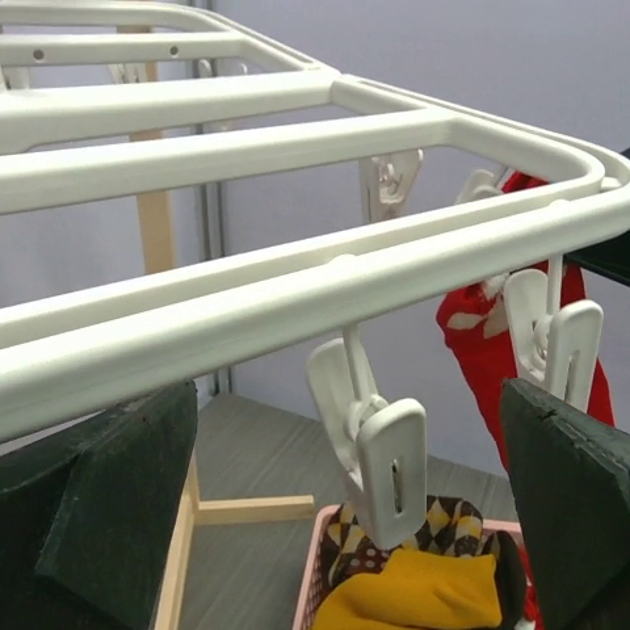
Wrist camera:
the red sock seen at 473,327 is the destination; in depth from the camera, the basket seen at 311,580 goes closer
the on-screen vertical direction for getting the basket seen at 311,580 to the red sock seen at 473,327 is up
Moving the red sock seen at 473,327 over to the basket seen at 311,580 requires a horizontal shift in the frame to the left.
